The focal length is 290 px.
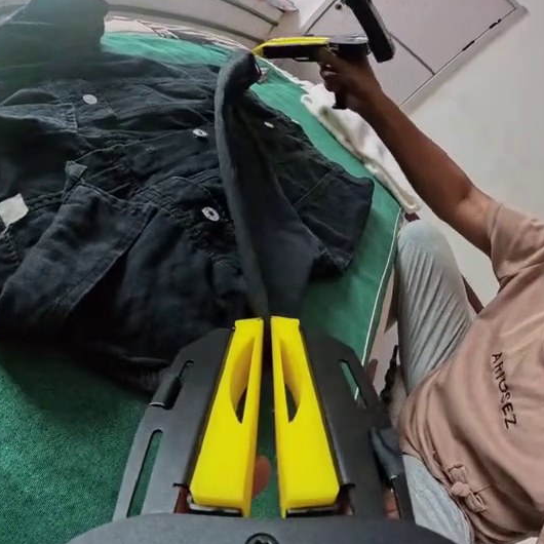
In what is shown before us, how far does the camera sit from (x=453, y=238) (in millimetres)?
2379

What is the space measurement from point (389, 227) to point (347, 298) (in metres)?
0.36

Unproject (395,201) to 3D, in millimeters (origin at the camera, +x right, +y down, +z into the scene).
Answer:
(373, -225, 837)

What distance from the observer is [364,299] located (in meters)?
0.41

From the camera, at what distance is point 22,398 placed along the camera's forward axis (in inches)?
4.64

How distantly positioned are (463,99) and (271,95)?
2070 mm

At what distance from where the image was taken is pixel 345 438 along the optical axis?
68mm

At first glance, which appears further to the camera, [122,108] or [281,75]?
[281,75]

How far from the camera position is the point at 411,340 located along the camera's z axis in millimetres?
564

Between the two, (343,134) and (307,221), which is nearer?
(307,221)

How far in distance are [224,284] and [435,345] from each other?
499 millimetres

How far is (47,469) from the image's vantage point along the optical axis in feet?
0.34

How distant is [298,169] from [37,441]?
49.9cm

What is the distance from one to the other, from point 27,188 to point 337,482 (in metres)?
0.28

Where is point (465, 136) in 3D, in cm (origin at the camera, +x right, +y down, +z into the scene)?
(155.1, -118.3, 196.4)

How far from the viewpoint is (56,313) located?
0.13 meters

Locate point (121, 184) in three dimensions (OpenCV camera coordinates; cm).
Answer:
(-13.7, -8.6, 24.6)

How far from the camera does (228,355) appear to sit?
98 millimetres

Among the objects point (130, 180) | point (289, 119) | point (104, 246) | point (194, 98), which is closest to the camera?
point (104, 246)

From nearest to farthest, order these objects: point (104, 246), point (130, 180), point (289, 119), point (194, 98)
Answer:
point (104, 246) → point (130, 180) → point (194, 98) → point (289, 119)

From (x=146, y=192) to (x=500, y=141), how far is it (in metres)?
2.72

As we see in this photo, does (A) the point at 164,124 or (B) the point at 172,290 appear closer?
(B) the point at 172,290

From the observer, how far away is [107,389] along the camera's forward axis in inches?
5.97
